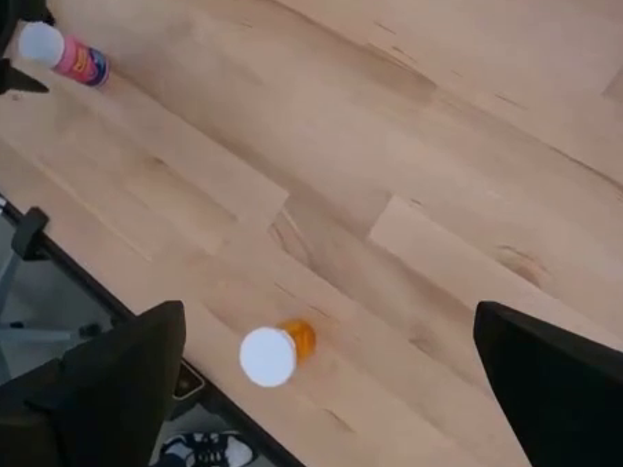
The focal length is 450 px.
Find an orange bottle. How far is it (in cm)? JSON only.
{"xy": [268, 351], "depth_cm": 33.9}
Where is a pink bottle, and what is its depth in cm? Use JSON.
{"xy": [62, 53], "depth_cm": 42.0}
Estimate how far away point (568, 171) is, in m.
0.328
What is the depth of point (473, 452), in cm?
35.0
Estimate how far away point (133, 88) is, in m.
0.465
